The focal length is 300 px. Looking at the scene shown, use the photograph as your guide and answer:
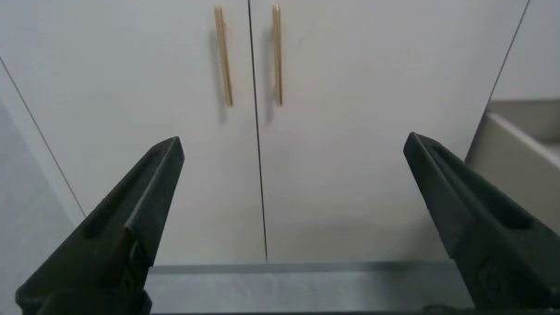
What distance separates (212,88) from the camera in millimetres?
465

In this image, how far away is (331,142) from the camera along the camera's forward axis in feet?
1.74

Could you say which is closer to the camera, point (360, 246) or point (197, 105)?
point (197, 105)

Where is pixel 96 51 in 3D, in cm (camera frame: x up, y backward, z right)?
(15.6, -42.5, -27.0)

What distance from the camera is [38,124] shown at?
1.606 feet

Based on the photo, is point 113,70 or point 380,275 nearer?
point 113,70

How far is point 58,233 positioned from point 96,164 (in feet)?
0.62

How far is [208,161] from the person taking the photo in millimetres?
547

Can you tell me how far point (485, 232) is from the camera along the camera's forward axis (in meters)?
0.08

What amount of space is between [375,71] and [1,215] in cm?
64.2

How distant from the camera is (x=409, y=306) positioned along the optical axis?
75.3cm

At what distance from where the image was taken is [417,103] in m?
0.49

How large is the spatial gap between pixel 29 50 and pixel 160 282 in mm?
636

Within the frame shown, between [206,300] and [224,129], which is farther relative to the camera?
[206,300]

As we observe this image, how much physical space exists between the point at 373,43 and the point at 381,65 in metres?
0.04

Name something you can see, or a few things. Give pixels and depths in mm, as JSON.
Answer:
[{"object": "cabinet doors", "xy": [348, 126], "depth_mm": 512}]

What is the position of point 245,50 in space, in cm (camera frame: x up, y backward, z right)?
(15.6, -43.2, -5.1)

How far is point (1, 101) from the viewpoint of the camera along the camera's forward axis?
46.3 cm
